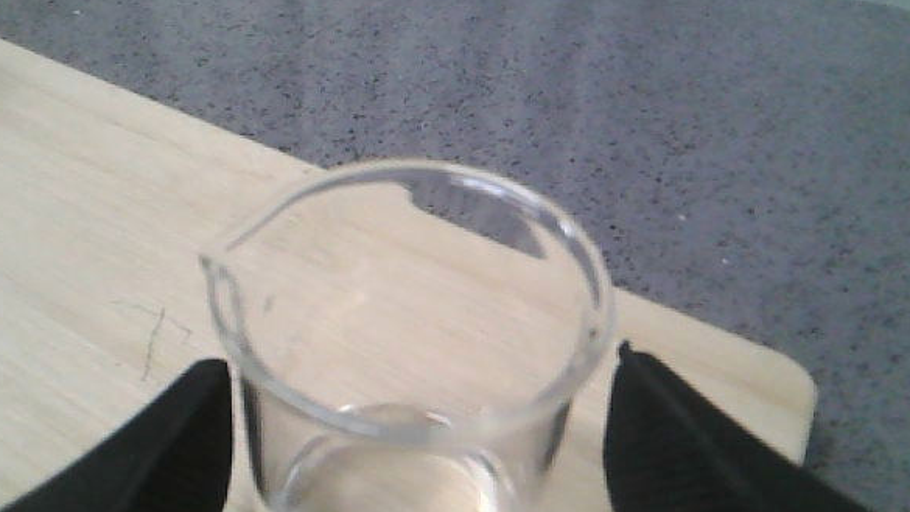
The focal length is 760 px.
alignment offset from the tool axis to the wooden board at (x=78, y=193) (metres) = left by 0.092, up by 0.002
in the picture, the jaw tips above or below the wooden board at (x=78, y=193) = below
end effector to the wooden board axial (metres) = 0.092
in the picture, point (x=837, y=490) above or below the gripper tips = below
